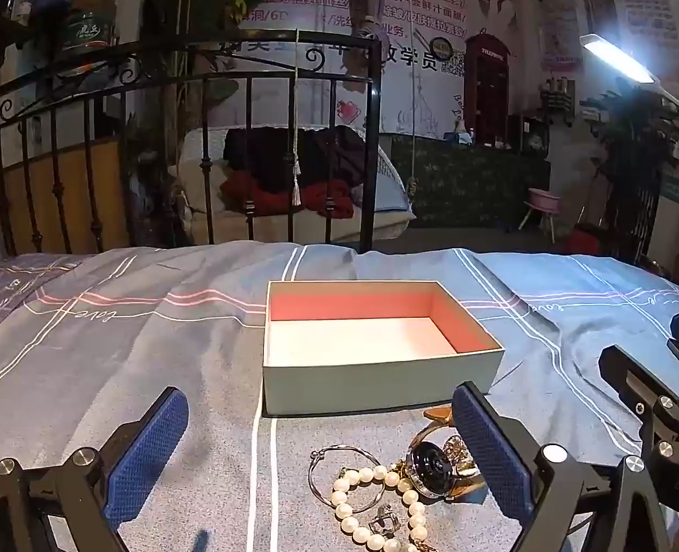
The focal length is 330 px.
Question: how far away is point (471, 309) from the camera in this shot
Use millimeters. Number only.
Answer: 414

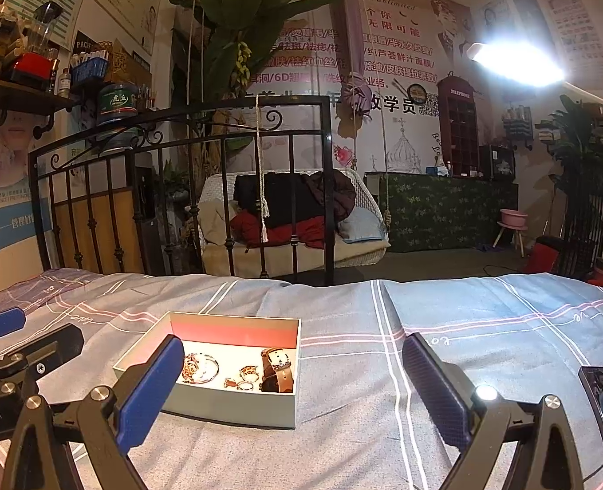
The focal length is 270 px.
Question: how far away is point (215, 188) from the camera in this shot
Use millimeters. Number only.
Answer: 1793

